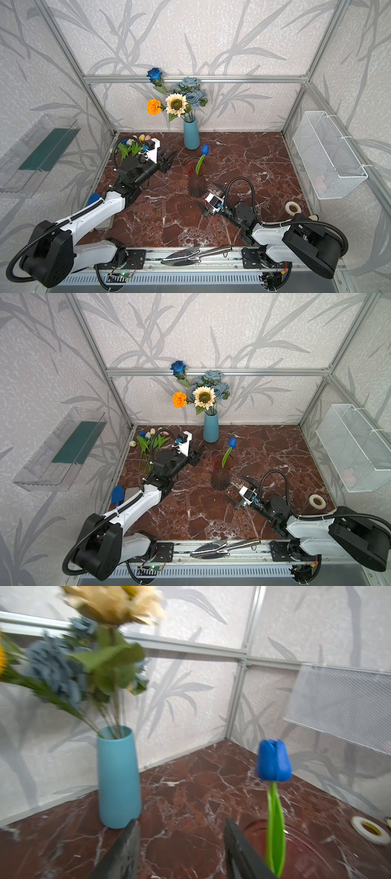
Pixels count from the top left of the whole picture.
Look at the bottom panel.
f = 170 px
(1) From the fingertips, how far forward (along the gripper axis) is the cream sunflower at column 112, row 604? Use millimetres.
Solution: That'd be 91 mm.
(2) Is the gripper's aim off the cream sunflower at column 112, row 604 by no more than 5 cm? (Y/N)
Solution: N
